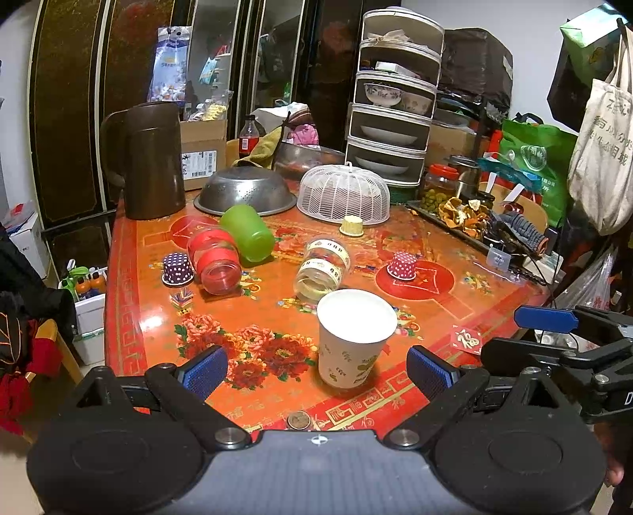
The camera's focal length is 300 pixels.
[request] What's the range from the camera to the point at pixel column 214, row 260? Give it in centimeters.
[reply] 33.8 cm.
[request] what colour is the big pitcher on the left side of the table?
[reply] it's dark brown.
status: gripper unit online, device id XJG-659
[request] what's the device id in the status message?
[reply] XJG-659
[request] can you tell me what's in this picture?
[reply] a black gripper with blue pads reaches over a cluttered orange-red floral table holding cups, jars, a dark pitcher, and bowls, with stacked clear drawers and bags behind.
